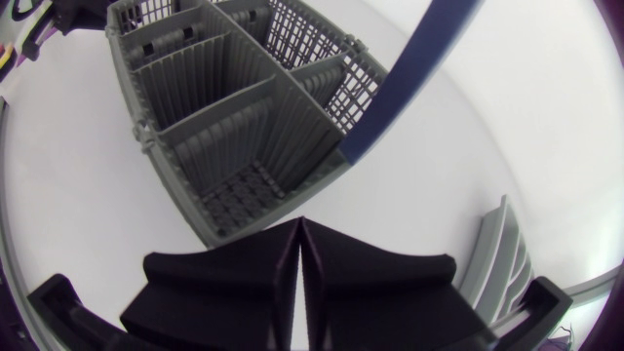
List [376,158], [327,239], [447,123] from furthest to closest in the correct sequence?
[447,123], [376,158], [327,239]

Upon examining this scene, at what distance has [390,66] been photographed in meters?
0.371

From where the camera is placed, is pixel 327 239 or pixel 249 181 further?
pixel 249 181

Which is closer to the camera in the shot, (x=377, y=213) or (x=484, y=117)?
(x=377, y=213)

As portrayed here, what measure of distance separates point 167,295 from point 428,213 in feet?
0.980

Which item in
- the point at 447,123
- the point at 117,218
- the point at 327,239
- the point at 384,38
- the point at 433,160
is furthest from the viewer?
the point at 384,38

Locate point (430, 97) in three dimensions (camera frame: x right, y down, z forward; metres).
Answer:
(0.256, -0.135, 0.378)

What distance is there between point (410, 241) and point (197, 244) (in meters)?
0.230

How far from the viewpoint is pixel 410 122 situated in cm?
31.8

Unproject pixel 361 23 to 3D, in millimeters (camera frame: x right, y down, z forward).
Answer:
(132, -319, 418)

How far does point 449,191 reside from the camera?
28.8 cm

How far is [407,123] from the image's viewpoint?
1.026 ft

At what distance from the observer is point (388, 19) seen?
49.4 cm

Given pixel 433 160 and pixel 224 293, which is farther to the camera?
pixel 433 160

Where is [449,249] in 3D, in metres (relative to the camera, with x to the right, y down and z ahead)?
(0.207, 0.119, 0.246)

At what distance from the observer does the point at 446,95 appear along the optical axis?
1.355 ft

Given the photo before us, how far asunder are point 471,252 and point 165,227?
410 millimetres

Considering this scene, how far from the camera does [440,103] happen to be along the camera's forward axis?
1.255 feet

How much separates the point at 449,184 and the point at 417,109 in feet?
0.457

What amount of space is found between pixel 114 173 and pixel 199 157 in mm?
130

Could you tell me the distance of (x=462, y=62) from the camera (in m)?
0.415

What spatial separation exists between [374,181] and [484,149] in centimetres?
37.3

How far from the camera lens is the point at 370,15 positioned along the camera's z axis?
18.35 inches
